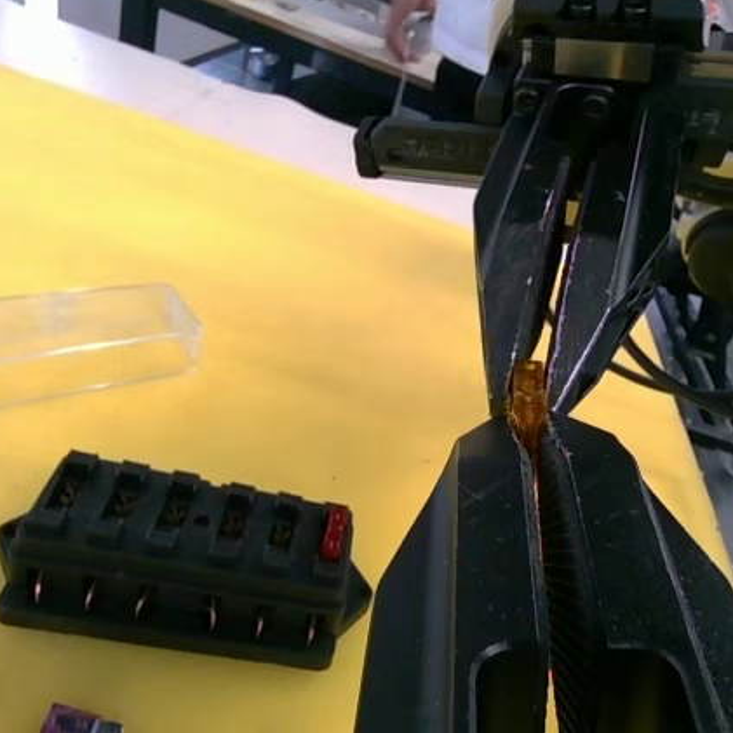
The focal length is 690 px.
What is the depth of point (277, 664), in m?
0.20
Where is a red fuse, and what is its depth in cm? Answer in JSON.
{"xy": [340, 516], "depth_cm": 21.4}
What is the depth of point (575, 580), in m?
0.06
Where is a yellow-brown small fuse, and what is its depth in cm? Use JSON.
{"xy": [530, 385], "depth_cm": 9.2}
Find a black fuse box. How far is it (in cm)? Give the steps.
Pixel: (127, 551)
Edges: (171, 646), (197, 476)
Apparent size = √((197 − 171)² + (646 − 476)²) = 172 px
Real size ≈ 4.9 cm
Depth = focal length × real size ÷ apparent size = 690 × 4.9 ÷ 172 = 19.7 cm
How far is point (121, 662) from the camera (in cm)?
19.2
